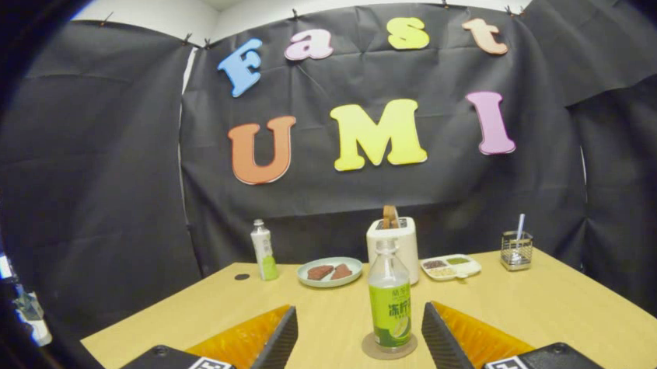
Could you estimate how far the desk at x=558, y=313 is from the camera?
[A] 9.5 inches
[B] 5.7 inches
A
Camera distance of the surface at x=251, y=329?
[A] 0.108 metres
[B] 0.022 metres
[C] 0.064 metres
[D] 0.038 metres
A
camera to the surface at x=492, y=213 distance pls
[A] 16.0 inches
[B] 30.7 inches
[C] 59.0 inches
B
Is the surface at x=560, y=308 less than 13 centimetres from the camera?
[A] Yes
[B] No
B
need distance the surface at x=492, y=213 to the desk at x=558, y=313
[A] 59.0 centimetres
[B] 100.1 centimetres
A
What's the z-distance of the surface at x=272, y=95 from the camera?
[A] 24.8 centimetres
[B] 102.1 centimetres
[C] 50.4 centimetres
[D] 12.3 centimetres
B
